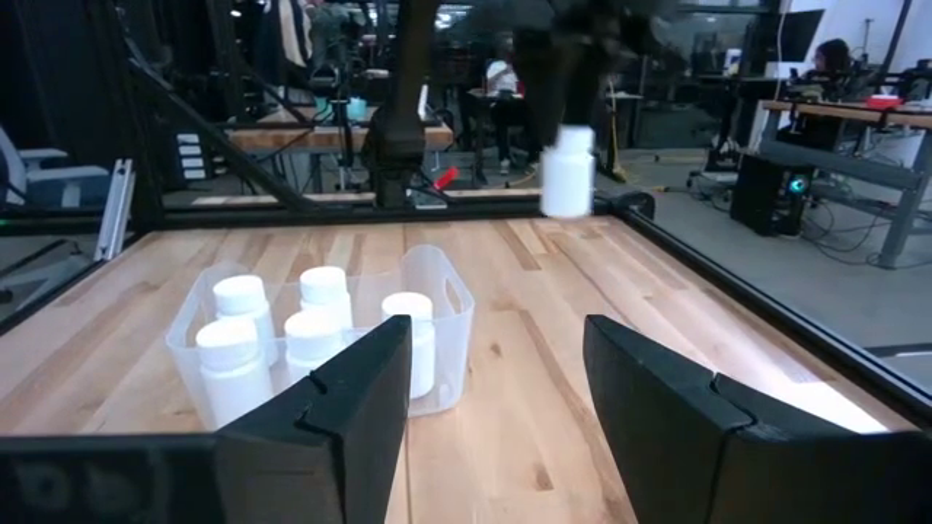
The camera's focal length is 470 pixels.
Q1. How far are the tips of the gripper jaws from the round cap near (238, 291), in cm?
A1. About 23.7 centimeters from the round cap near (238, 291).

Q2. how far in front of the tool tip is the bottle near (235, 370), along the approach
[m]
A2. 0.146 meters or so.

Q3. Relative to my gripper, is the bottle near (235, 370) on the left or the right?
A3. I'd say left.

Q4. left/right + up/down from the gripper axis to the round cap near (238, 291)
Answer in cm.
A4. Shift 15.0 centimeters left and 6.4 centimeters down.

